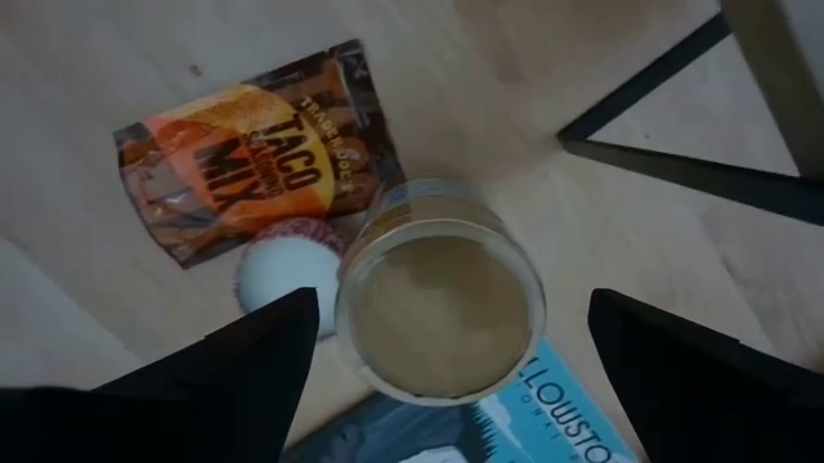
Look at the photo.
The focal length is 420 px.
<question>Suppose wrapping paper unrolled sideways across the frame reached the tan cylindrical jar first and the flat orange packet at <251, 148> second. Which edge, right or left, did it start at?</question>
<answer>Right.</answer>
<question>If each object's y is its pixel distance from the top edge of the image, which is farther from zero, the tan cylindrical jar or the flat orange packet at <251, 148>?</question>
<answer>The tan cylindrical jar.</answer>
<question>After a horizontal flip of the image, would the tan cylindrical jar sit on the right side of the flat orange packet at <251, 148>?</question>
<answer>No.</answer>
